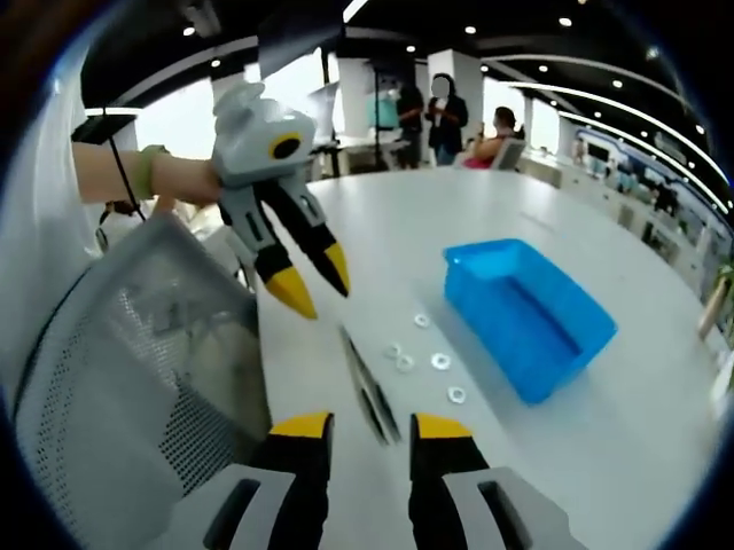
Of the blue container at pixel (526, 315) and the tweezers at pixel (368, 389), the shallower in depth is the tweezers.
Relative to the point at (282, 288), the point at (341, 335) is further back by 2.0 inches.
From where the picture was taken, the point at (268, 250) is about 6.9 inches away.
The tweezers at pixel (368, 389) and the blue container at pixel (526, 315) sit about 7.5 inches from each other.
